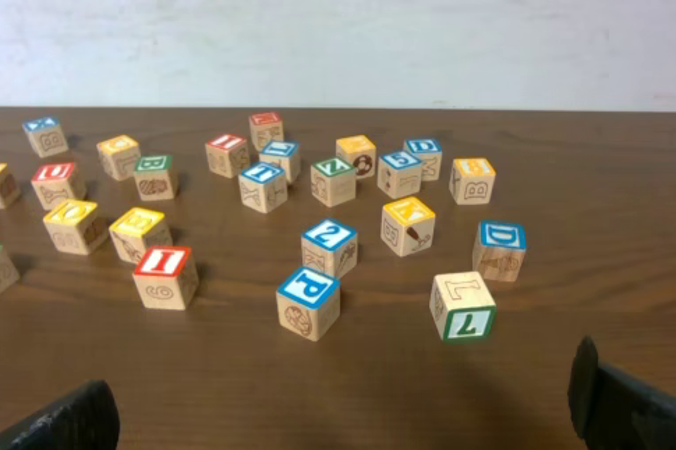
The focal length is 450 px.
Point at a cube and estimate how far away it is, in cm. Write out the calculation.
Location: (331, 238)
Edge pixels: (303, 238), (357, 256)
Size in the image = √((357 - 303)² + (256 - 238)²) = 57 px
True size ≈ 4.3 cm
Depth = focal length · true size / size in the image = 450 · 4.3 / 57 = 33.9 cm
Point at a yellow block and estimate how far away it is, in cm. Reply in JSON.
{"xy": [407, 209], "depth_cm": 34.6}
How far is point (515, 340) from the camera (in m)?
0.287
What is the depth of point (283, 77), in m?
0.554
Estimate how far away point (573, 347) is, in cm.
28.2
